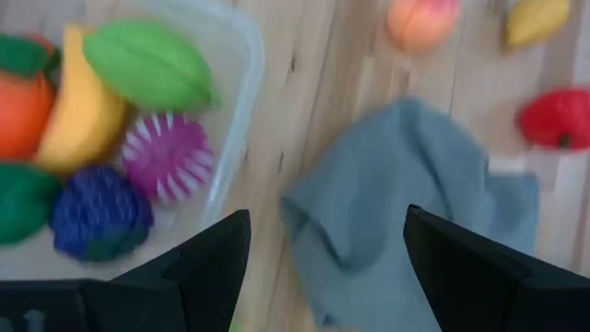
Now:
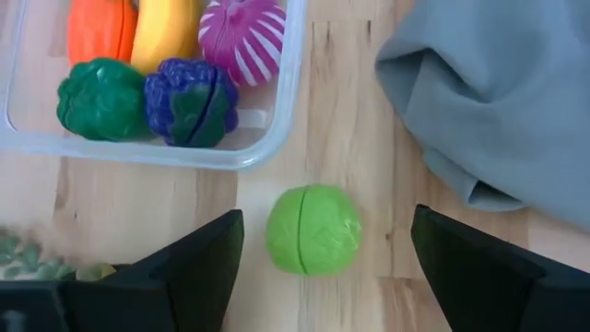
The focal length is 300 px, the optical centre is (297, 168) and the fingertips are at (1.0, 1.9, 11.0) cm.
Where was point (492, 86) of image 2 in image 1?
[351, 257]
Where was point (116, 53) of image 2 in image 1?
[23, 142]
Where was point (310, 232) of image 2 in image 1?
out of view
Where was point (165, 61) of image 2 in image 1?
[84, 176]
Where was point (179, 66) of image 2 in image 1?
[99, 201]
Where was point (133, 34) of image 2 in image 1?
[47, 120]
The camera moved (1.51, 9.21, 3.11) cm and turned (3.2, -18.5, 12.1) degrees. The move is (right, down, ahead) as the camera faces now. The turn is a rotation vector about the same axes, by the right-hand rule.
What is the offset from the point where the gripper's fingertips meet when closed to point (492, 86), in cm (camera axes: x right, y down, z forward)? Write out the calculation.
In image 1: (351, 257)
Lens distortion: small
With the camera's turn undone = (351, 257) rotated by (-3.2, 18.5, -12.1) degrees = (486, 262)
Parallax in y = 262 - 86 = 176 px
Pixels from centre = 262 - 168 = 94 px
Depth = (focal length × move down - pixels from centre × move ahead) / parallax = (300 × 9.21 - 94 × 3.11) / 176 = (2763 - 292.34) / 176 = 2470.66 / 176 = 14.0 cm
Right of the camera = (x - centre x) × depth / focal length = (492 - 297) × 14.0 / 300 = 9.1 cm
Down from the camera = (y - centre y) × depth / focal length = (86 - 168) × 14.0 / 300 = -3.8 cm
Offset = (right, down, depth) - fingertips = (9.1, -3.8, 14.0) - (1.0, 1.9, 11.0) = (8.1, -5.7, 3.0) cm
Is that point where the fingertips would close? no
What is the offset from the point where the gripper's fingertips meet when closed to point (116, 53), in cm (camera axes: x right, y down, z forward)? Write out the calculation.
In image 1: (23, 142)
Lens distortion: small
With the camera's turn undone = (23, 142) rotated by (-3.2, 18.5, -12.1) degrees = (165, 200)
Parallax in y = 200 - 53 = 147 px
Pixels from centre = 200 - 168 = 32 px
Depth = (focal length × move down - pixels from centre × move ahead) / parallax = (300 × 9.21 - 32 × 3.11) / 147 = (2763 - 99.52) / 147 = 2663.48 / 147 = 18.1 cm
Right of the camera ≈ -11.1 cm
Down from the camera ≈ -7.0 cm
Offset = (right, down, depth) - fingertips = (-11.1, -7.0, 18.1) - (1.0, 1.9, 11.0) = (-12.1, -8.9, 7.1) cm
Is that point where the fingertips would close? no
